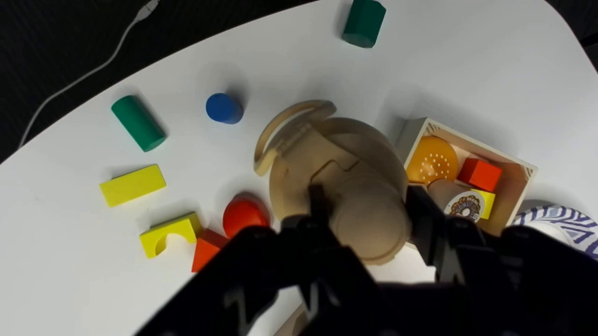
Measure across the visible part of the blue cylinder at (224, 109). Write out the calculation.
Real span ≈ 3.2 cm
Endpoints: (224, 93), (224, 123)
Span in pixels = 123 - 93 = 30 px
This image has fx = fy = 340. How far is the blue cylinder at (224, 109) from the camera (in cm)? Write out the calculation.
Depth = focal length · real span / span in pixels = 340 · 3.2 / 30 = 36.3 cm
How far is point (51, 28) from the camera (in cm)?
123.4
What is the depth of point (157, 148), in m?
0.431
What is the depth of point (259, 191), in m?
0.434
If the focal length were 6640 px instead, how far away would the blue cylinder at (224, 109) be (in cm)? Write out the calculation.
Depth = focal length · real span / span in pixels = 6640 · 3.2 / 30 = 708.3 cm
